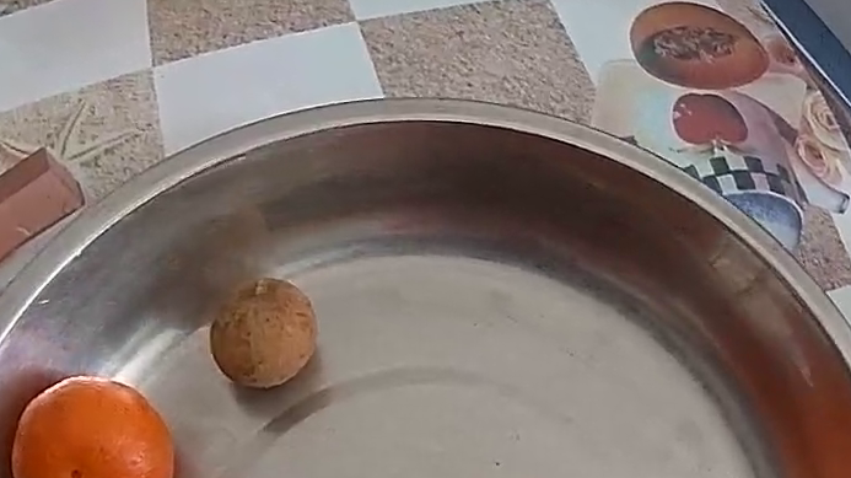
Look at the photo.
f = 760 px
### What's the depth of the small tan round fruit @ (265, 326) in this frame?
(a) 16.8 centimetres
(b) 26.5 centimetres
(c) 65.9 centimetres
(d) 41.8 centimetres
a

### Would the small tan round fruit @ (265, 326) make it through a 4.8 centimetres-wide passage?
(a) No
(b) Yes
b

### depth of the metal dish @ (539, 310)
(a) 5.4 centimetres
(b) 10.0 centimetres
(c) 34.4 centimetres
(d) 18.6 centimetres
d

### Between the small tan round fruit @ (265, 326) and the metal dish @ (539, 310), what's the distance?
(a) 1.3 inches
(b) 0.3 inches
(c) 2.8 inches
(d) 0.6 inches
c

